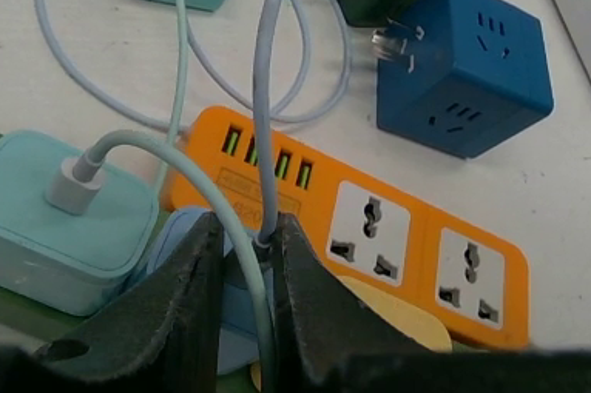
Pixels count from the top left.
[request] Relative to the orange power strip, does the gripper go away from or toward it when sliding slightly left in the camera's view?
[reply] away from
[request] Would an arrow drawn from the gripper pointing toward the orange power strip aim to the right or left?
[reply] right
